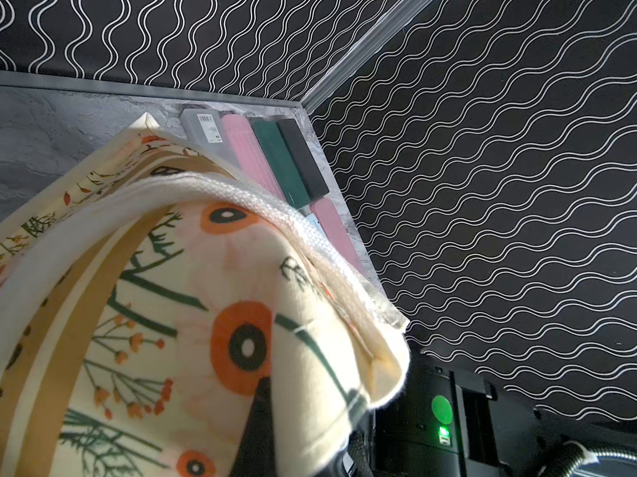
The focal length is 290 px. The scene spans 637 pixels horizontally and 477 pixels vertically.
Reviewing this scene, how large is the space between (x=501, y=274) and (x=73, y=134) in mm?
834

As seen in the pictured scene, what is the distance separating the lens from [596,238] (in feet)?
1.942

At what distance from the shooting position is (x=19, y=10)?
0.305m

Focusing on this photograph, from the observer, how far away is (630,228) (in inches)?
22.26

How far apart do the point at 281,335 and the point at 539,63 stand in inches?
28.53

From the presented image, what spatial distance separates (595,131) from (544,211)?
0.144 meters

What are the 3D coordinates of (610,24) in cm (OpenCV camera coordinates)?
(46.9, -32.4, 52.4)

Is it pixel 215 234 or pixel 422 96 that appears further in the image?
pixel 422 96

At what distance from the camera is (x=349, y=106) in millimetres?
816

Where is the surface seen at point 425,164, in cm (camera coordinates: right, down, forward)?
(25.2, -16.8, 73.6)

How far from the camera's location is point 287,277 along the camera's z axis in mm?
96

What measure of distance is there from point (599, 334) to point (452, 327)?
0.842 ft

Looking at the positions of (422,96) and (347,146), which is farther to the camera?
(347,146)

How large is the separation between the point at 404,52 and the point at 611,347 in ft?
2.302

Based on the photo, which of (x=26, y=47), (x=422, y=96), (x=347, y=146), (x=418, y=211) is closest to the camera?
(x=26, y=47)

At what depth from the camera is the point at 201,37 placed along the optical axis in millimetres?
480

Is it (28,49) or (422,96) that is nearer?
(28,49)

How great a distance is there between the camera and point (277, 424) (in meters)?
0.070

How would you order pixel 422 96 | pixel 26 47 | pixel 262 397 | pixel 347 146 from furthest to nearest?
pixel 347 146 → pixel 422 96 → pixel 26 47 → pixel 262 397

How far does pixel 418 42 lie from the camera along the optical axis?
2.248 ft

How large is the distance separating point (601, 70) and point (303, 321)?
716mm

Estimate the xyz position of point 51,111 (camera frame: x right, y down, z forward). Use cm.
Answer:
(-36.4, -16.1, 35.4)

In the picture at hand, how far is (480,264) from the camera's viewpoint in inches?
28.11
